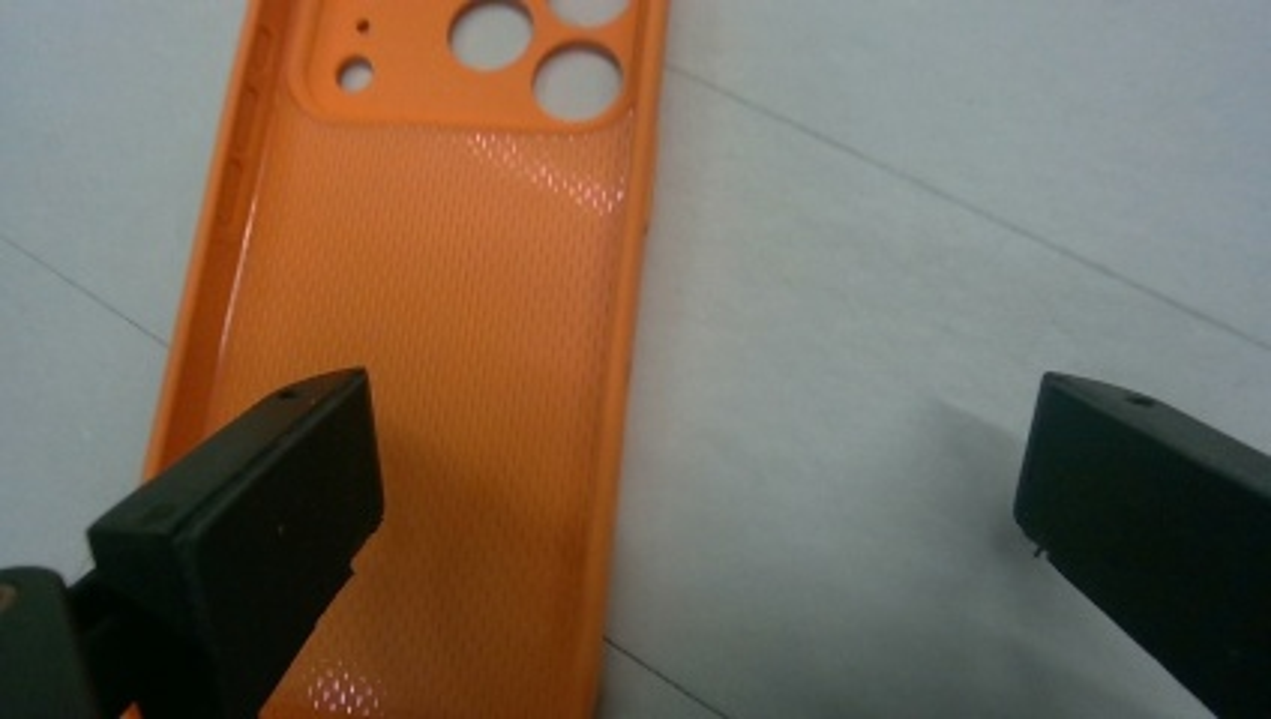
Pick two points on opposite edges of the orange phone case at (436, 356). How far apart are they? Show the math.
Actual span ~ 7.9 cm
Edge pixels: (174, 329), (627, 376)
Span in the image = sqrt((627 - 174)**2 + (376 - 329)**2) = 455 px
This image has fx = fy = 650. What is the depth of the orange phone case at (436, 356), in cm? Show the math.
Distance = focal length * actual span / span in the image = 650 * 7.9 / 455 = 11.3 cm
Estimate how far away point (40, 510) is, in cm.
11.6
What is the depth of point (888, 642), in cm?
9.9
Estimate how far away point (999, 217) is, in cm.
11.0
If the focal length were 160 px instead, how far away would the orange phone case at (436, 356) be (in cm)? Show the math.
Distance = focal length * actual span / span in the image = 160 * 7.9 / 455 = 2.8 cm
